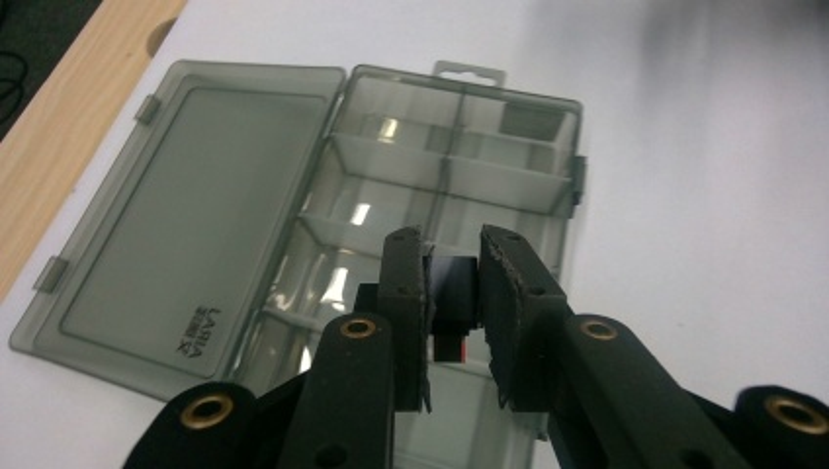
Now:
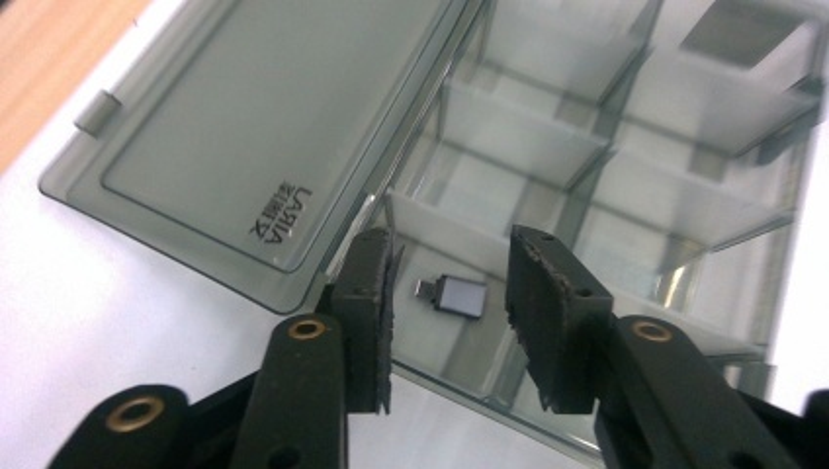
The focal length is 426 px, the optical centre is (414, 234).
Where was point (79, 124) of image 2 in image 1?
[36, 286]
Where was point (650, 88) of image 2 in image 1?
[467, 179]
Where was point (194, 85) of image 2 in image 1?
[125, 235]
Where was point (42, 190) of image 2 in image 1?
[12, 347]
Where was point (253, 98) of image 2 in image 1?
[172, 237]
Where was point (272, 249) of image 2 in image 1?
[195, 361]
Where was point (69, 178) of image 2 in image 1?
[34, 331]
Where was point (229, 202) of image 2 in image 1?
[161, 327]
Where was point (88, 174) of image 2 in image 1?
[49, 324]
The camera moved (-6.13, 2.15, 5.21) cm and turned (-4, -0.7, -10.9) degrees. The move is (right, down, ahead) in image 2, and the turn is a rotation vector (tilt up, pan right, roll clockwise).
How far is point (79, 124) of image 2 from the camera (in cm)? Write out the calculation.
In image 1: (36, 286)
Lens distortion: small
Without the rotation = (36, 286) rotated by (4, 0.7, 10.9) degrees = (45, 185)
Shift in y = 185 - 124 = 61 px
Pixels from centre = 185 - 234 = -49 px
Depth = (focal length * move down - pixels from centre * move ahead) / shift = (426 * 2.15 - (-49) * 5.21) / 61 = (915.9 - (-255.29)) / 61 = 1171.19 / 61 = 19.2 cm
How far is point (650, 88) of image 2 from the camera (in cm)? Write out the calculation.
In image 1: (467, 179)
Lens distortion: small
Without the rotation = (467, 179) rotated by (4, 0.7, 10.9) degrees = (485, 160)
Shift in x = 485 - 650 = -165 px
Pixels from centre = 485 - 414 = 71 px
Depth = (focal length * move right - pixels from centre * move ahead) / shift = (426 * (-6.13) - 71 * 5.21) / (-165) = (-2611.38 - 369.91) / (-165) = -2981.29 / (-165) = 18.1 cm
